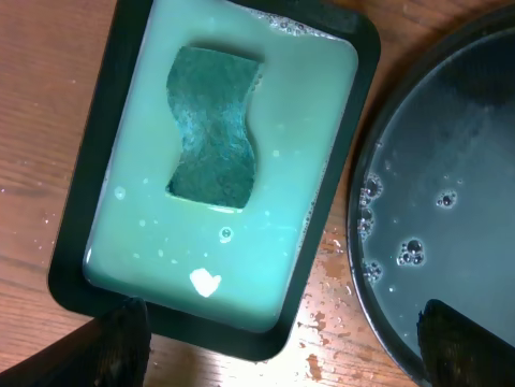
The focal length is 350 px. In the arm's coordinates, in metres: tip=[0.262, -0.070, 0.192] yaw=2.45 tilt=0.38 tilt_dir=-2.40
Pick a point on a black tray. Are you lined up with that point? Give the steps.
Black tray: pixel (497, 161)
Spot straight below the gripper: (270, 216)
Offset right in the image ≈ 0.193 m
Offset up in the image ≈ 0.047 m
Image right, in the arm's axes = (cos(yaw), sin(yaw)) = (cos(2.45), sin(2.45)) = (-0.770, 0.638)
Image up, in the arm's axes = (-sin(yaw), cos(yaw)) = (-0.638, -0.770)
Move = offset right * image right + offset up * image up = 0.193 * (-0.770, 0.638) + 0.047 * (-0.638, -0.770) = (-0.179, 0.087) m
Goal = tip + move = (0.262, -0.070) + (-0.179, 0.087) = (0.083, 0.017) m
Distance to move = sqrt((-0.179)^2 + 0.087^2) = 0.199 m
Lined up (within 0.02 m)? 0.199 >= 0.02, so no
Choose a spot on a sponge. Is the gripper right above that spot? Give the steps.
Sponge: pixel (212, 129)
Spot straight below the gripper: (270, 216)
Offset right in the image ≈ -0.043 m
Offset up in the image ≈ 0.068 m
Image right, in the arm's axes = (cos(yaw), sin(yaw)) = (cos(2.45), sin(2.45)) = (-0.770, 0.638)
Image up, in the arm's axes = (-sin(yaw), cos(yaw)) = (-0.638, -0.770)
Move = offset right * image right + offset up * image up = -0.043 * (-0.770, 0.638) + 0.068 * (-0.638, -0.770) = (-0.010, -0.080) m
Goal = tip + move = (0.262, -0.070) + (-0.010, -0.080) = (0.252, -0.150) m
Distance to move = sqrt((-0.010)^2 + (-0.080)^2) = 0.081 m
Lined up (within 0.02 m)? 0.081 >= 0.02, so no
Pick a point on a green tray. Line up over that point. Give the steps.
Green tray: pixel (97, 161)
Spot straight below the gripper: (270, 216)
Offset right in the image ≈ -0.136 m
Offset up in the image ≈ 0.044 m
Image right, in the arm's axes = (cos(yaw), sin(yaw)) = (cos(2.45), sin(2.45)) = (-0.770, 0.638)
Image up, in the arm's axes = (-sin(yaw), cos(yaw)) = (-0.638, -0.770)
Move = offset right * image right + offset up * image up = -0.136 * (-0.770, 0.638) + 0.044 * (-0.638, -0.770) = (0.077, -0.121) m
Goal = tip + move = (0.262, -0.070) + (0.077, -0.121) = (0.339, -0.191) m
Distance to move = sqrt(0.077^2 + (-0.121)^2) = 0.143 m
Lined up before the move (within 0.02 m)? 0.143 >= 0.02, so no
